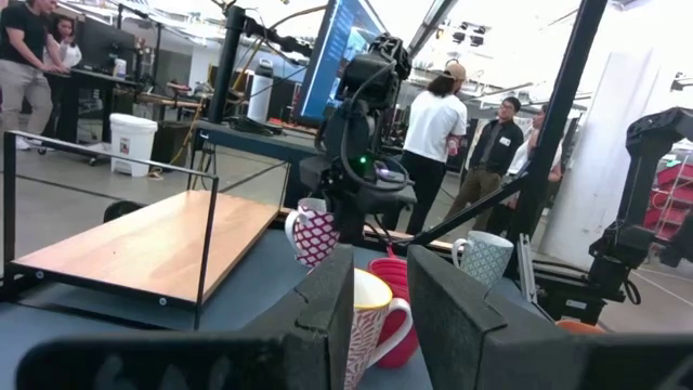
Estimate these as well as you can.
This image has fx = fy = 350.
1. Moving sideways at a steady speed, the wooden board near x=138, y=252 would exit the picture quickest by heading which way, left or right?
left
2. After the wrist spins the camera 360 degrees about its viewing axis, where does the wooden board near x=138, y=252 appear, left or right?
left
